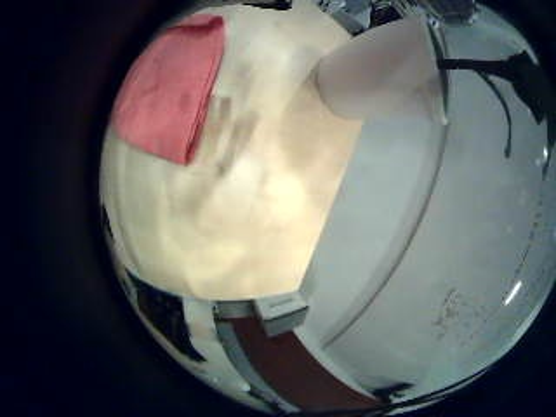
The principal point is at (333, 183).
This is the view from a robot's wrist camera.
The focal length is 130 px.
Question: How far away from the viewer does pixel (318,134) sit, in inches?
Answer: 10.2 in or so.

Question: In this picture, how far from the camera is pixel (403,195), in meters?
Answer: About 0.620 m.

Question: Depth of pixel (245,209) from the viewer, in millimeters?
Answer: Somewhere near 207 mm.

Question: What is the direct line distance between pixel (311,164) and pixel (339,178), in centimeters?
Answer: It comes to 9.3 cm.

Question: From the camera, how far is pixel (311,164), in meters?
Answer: Roughly 0.271 m.

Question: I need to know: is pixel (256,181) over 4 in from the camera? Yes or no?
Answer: yes

